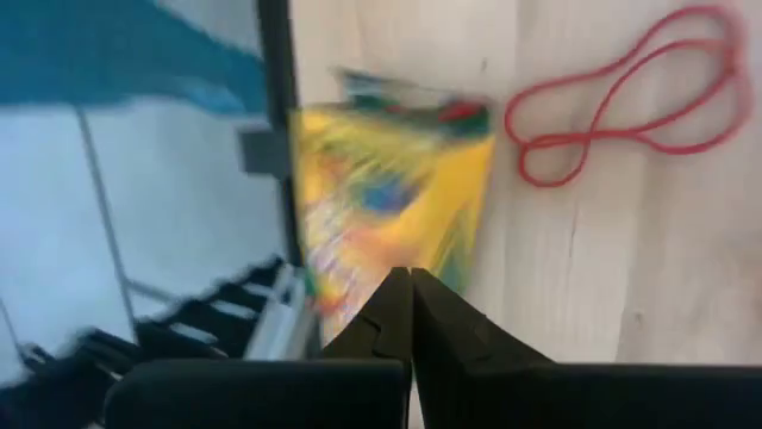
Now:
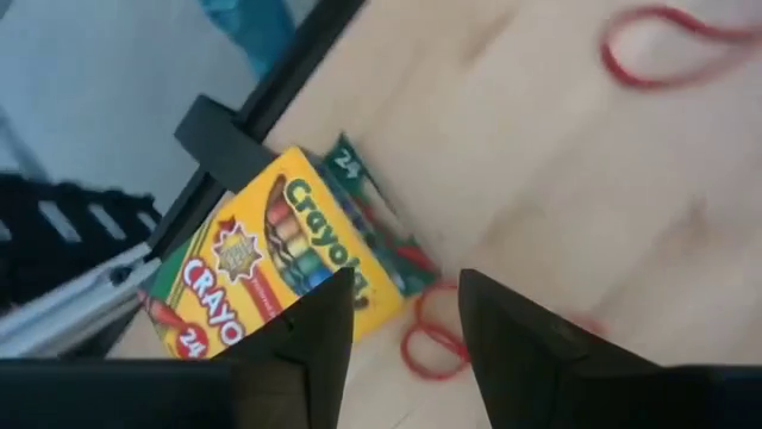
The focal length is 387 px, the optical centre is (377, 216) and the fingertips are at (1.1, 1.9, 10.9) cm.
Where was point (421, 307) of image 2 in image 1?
[511, 123]
